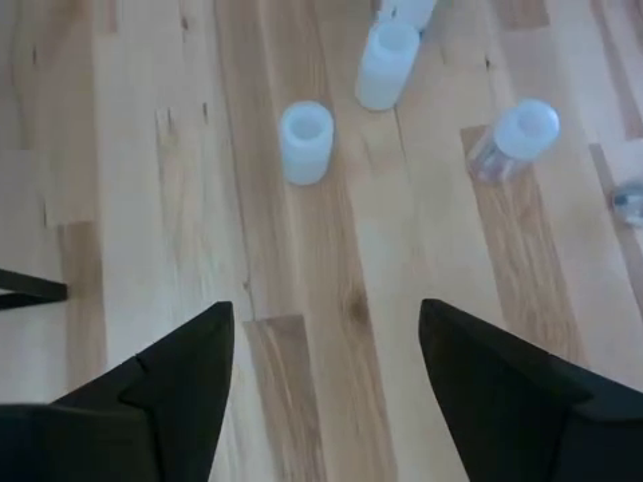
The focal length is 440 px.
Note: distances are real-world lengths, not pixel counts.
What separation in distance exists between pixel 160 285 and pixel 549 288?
0.261 metres

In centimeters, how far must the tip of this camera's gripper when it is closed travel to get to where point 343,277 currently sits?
18.4

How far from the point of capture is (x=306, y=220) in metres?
0.301

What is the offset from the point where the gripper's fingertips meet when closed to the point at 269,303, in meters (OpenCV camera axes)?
(-0.036, 0.021, 0.177)

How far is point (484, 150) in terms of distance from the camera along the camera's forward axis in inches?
11.47

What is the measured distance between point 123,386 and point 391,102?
0.291 metres

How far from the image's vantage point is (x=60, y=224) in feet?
0.944

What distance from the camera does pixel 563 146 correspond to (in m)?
0.325

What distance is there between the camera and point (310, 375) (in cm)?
27.8

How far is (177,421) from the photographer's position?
0.216 ft

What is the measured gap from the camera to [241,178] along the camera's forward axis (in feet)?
0.998

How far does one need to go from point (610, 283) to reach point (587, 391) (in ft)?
0.940

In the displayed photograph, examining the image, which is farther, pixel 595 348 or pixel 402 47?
pixel 595 348

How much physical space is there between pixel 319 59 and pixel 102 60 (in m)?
0.165

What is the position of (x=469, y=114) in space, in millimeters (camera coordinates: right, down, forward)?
(107, -92, 326)

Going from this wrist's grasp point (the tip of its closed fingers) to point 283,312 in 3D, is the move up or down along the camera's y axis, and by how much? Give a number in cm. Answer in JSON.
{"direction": "down", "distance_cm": 2.7}

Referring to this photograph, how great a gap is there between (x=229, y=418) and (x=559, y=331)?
0.222m

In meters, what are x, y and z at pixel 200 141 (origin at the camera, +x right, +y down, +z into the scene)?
(-0.088, -0.072, 0.308)

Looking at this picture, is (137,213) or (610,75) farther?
(610,75)

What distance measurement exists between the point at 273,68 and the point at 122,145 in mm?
125

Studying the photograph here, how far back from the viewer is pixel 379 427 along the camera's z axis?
27.4 centimetres

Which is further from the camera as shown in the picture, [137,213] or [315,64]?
[315,64]

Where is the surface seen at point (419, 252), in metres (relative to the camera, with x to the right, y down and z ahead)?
(0.066, 0.008, 0.301)

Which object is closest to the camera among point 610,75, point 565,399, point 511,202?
point 565,399

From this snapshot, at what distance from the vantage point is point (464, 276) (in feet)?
0.983

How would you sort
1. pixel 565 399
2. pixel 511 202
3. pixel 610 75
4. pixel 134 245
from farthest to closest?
pixel 610 75 → pixel 511 202 → pixel 134 245 → pixel 565 399

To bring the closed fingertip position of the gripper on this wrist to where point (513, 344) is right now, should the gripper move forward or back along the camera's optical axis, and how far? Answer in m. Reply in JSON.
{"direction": "back", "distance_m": 0.028}
